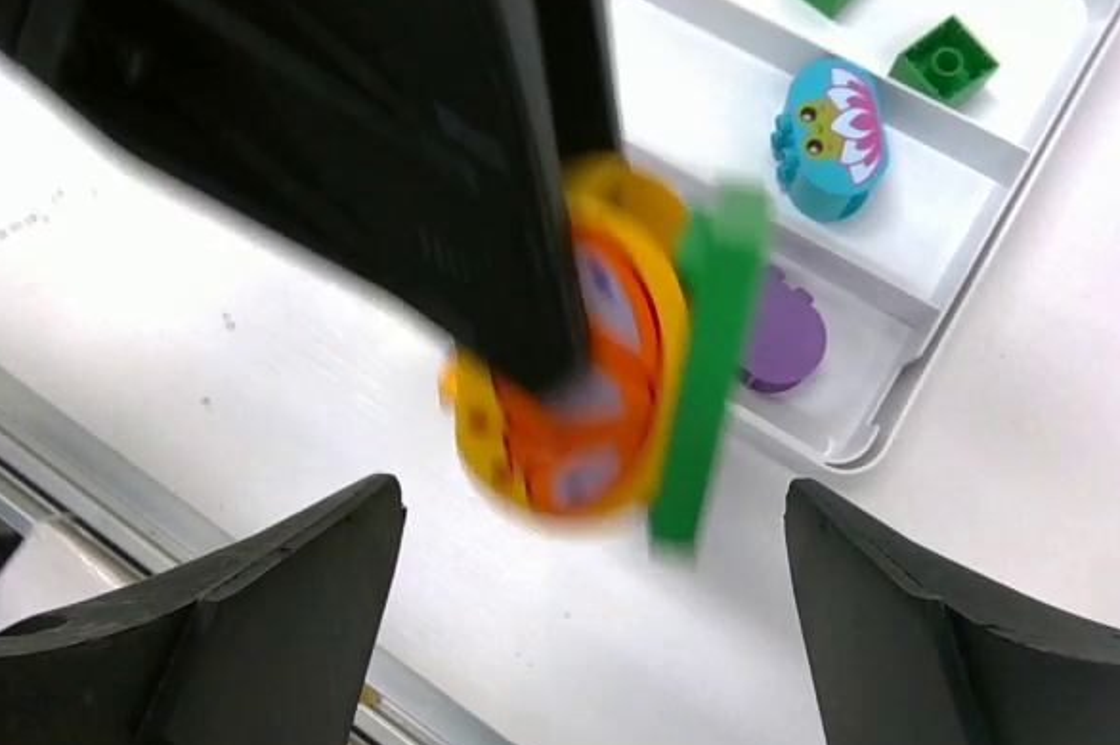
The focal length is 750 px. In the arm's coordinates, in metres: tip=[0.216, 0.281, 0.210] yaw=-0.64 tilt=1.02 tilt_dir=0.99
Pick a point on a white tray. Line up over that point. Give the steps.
White tray: at (713, 41)
Going straight down, the gripper lands at: (589, 495)
Offset right in the picture ≈ 0.033 m
Offset up in the picture ≈ 0.225 m
Picture right, in the arm's axes = (cos(yaw), sin(yaw)) = (cos(-0.64), sin(-0.64)) = (0.802, -0.597)
Picture up, in the arm's axes = (-sin(yaw), cos(yaw)) = (0.597, 0.802)
Move = offset right × picture right + offset up × picture up = 0.033 × (0.802, -0.597) + 0.225 × (0.597, 0.802) = (0.161, 0.161) m
New position = tip + move = (0.216, 0.281) + (0.161, 0.161) = (0.377, 0.442) m
Distance to move = √(0.161² + 0.161²) = 0.228 m
Already lined up (within 0.02 m)? 0.228 ≥ 0.02, so no
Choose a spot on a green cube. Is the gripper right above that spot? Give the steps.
Green cube: at (948, 65)
Going straight down, the gripper lands at: (589, 495)
Offset right in the picture ≈ 0.138 m
Offset up in the picture ≈ 0.199 m
Picture right, in the arm's axes = (cos(yaw), sin(yaw)) = (cos(-0.64), sin(-0.64)) = (0.802, -0.597)
Picture up, in the arm's axes = (-sin(yaw), cos(yaw)) = (0.597, 0.802)
Move = offset right × picture right + offset up × picture up = 0.138 × (0.802, -0.597) + 0.199 × (0.597, 0.802) = (0.229, 0.077) m
New position = tip + move = (0.216, 0.281) + (0.229, 0.077) = (0.445, 0.358) m
Distance to move = √(0.229² + 0.077²) = 0.242 m
Lined up (within 0.02 m)? 0.242 ≥ 0.02, so no
